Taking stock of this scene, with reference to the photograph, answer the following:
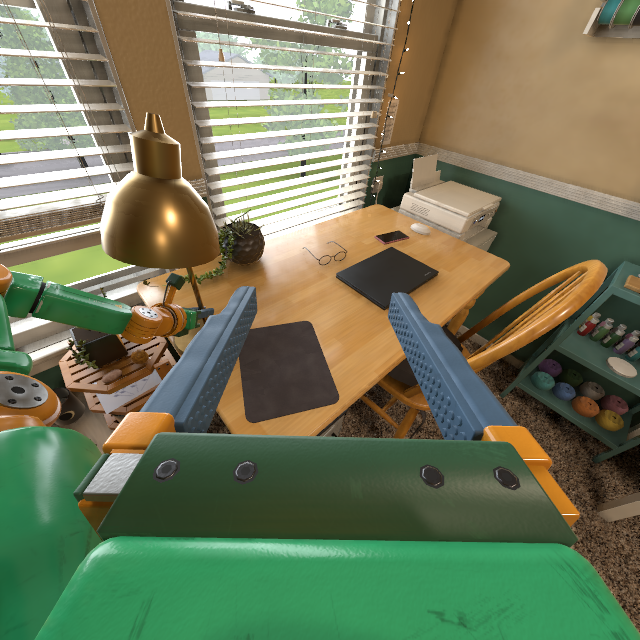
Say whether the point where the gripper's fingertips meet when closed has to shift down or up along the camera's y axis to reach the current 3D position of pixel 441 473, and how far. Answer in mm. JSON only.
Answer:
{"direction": "down", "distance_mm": 42}

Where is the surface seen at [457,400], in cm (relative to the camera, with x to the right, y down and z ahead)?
(4.4, 2.6, 8.8)

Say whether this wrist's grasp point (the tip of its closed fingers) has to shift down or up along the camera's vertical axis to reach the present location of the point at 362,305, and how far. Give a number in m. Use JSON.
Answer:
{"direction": "up", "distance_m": 0.035}

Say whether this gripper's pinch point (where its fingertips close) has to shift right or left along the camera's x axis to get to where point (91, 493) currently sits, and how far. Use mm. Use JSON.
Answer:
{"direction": "left", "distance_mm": 50}

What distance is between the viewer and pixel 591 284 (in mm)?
580

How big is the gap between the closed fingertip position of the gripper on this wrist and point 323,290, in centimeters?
74.1

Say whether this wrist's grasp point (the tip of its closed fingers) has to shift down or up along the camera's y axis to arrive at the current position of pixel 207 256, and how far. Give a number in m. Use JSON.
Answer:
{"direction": "up", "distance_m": 0.087}

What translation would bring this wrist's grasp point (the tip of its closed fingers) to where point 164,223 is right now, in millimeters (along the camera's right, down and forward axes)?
(-209, -117, 196)

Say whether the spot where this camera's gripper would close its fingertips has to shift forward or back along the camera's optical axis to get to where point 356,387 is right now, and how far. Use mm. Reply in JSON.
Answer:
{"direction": "forward", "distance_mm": 481}

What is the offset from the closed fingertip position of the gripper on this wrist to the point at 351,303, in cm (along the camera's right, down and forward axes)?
(9.7, -4.1, 69.9)

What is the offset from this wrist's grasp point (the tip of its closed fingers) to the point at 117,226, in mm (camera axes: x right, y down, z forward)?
(-267, -111, 191)

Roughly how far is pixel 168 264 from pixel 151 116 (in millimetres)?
181

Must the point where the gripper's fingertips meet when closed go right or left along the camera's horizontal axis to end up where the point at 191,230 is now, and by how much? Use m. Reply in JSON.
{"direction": "left", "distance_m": 0.184}

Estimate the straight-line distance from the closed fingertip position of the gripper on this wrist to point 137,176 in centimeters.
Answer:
35.7

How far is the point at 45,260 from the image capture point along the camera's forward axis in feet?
33.567

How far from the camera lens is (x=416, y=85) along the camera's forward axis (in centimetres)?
131.8

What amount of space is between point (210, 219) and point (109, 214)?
0.415 ft

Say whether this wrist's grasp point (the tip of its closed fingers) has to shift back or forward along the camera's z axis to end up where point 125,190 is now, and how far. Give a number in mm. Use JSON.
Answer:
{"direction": "forward", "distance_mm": 189}

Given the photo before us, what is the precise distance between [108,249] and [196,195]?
0.142m

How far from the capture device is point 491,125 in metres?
1.299
